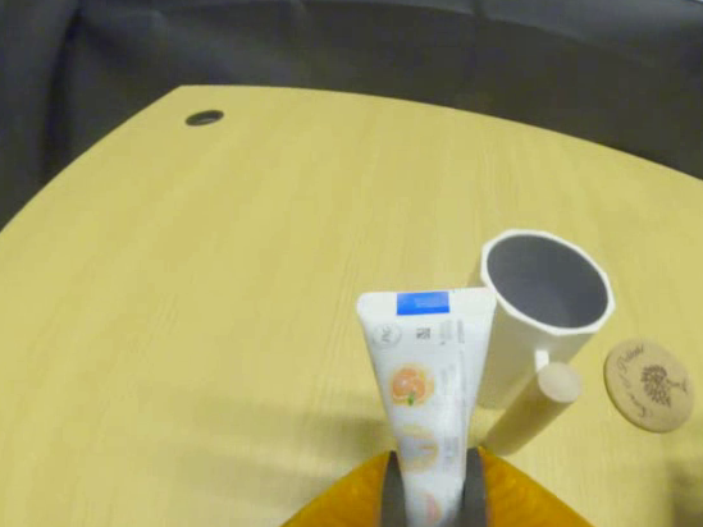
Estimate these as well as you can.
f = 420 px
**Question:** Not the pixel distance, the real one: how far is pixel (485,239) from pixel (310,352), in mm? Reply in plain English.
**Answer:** I get 214mm.

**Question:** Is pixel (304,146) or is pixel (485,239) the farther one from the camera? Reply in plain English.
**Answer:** Pixel (304,146) is the more distant one.

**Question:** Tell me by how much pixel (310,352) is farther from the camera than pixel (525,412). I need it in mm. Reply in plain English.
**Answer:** 105mm more distance.

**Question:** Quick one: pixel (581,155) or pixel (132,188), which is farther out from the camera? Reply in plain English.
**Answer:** Pixel (581,155), it's more distant.

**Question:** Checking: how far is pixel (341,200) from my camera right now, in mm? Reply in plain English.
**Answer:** Looks like 417mm.

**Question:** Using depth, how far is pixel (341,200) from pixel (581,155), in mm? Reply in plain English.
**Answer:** Approximately 437mm.

